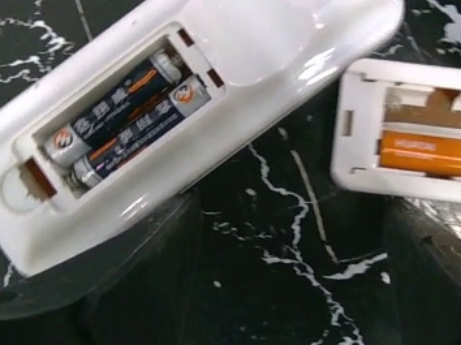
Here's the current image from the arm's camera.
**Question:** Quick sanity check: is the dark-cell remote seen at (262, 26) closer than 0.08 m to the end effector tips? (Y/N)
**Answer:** Y.

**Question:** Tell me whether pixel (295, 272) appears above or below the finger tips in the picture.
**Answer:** Below.

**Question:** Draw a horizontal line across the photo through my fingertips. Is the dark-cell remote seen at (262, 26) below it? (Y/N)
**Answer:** N.

